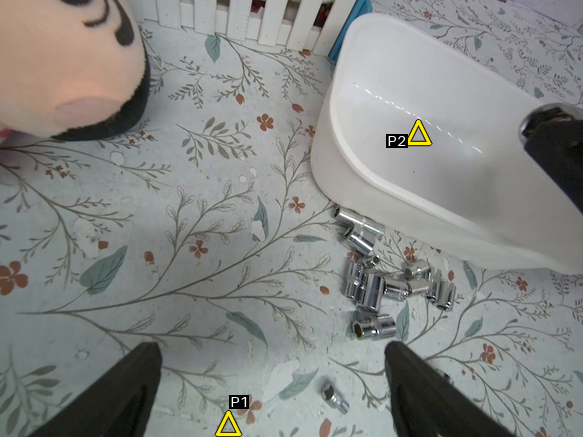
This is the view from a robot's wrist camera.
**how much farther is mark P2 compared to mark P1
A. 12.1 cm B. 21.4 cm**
A. 12.1 cm

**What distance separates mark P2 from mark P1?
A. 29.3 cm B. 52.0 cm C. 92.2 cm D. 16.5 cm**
A. 29.3 cm

